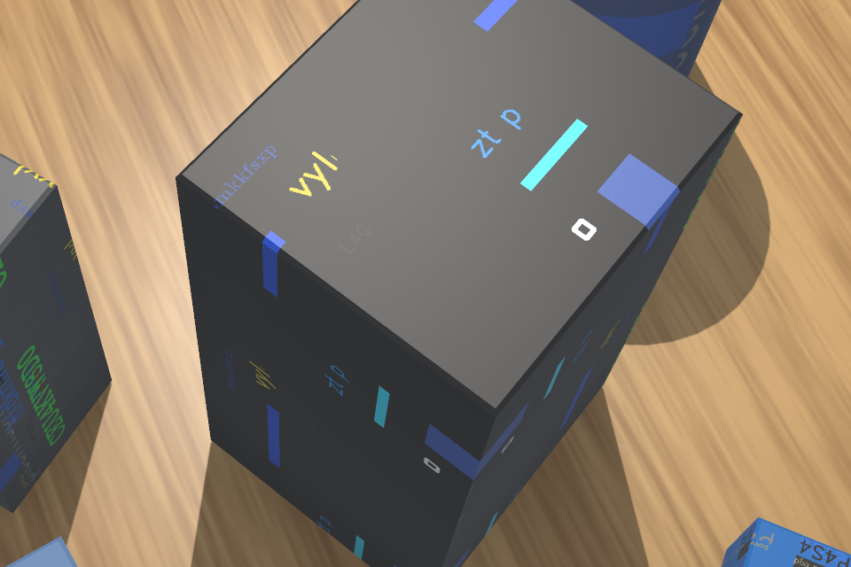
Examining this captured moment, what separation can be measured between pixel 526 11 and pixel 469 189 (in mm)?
38

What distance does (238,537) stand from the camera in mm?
338

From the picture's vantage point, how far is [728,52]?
411mm

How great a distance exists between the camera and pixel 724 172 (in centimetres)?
39.4

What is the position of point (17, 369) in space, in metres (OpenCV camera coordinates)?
(-0.082, 0.017, 0.295)

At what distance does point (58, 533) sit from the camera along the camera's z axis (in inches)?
13.19

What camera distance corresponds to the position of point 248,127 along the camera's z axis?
241mm

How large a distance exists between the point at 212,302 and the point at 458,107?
0.061 metres

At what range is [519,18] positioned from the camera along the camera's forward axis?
255 mm

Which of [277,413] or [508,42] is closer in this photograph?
[508,42]

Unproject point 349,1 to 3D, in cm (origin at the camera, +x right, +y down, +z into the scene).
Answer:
(-2.1, -7.9, 40.8)

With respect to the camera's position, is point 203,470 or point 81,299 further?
point 203,470

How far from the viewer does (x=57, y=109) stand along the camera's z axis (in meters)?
0.385

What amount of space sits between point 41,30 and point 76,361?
0.115 meters

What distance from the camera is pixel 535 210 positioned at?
0.782ft

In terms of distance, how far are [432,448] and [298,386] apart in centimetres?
3.5

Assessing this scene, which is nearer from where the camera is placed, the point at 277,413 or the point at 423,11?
the point at 423,11
